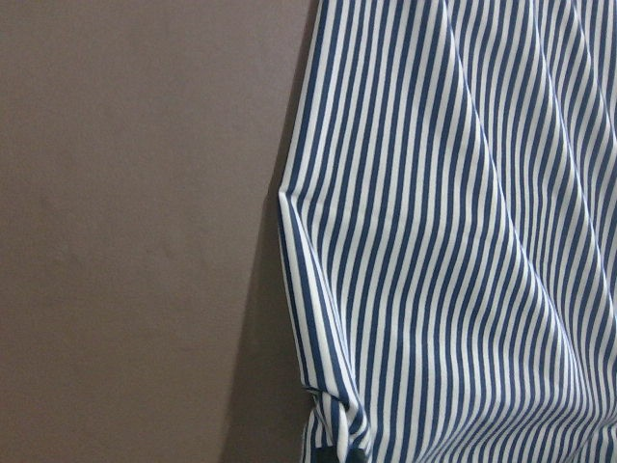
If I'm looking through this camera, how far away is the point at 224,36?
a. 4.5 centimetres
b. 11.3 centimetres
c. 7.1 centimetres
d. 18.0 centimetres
d
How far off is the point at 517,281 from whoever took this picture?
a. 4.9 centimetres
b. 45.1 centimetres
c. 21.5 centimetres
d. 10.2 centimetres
c
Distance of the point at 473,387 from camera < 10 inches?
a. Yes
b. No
a
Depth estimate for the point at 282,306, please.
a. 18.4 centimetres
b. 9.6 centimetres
a
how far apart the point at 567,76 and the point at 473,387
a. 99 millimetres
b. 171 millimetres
b
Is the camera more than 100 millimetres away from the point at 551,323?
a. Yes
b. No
a
